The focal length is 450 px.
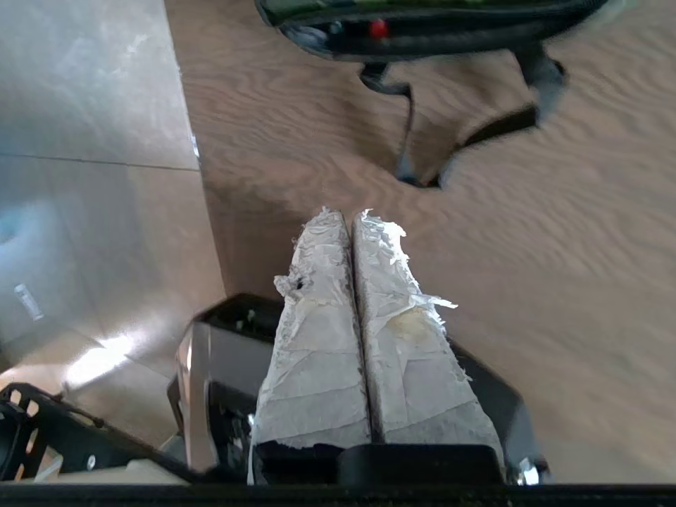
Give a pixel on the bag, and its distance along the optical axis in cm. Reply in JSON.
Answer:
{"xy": [420, 22], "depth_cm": 37.8}

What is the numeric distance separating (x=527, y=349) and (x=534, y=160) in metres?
0.256

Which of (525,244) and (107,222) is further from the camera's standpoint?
(107,222)

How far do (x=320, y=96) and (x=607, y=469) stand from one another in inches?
25.20

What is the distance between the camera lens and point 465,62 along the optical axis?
0.509m

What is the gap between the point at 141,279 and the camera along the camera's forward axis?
1.097 metres

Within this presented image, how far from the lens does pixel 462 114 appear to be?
53.9cm

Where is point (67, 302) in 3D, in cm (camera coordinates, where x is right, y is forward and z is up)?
(-87.5, 141.5, -15.9)

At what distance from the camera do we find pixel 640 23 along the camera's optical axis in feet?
1.403

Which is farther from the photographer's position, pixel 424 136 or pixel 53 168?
pixel 53 168

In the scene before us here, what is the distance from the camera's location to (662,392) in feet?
1.822

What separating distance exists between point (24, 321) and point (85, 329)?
53.6cm

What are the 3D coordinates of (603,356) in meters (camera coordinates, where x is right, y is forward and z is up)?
(0.321, 0.574, -0.126)

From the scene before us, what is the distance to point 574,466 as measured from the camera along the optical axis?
2.171ft

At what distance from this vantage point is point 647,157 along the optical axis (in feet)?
1.528

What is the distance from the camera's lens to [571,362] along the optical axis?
59.8cm

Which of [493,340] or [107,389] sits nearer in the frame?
[493,340]

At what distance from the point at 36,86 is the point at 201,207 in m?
0.534
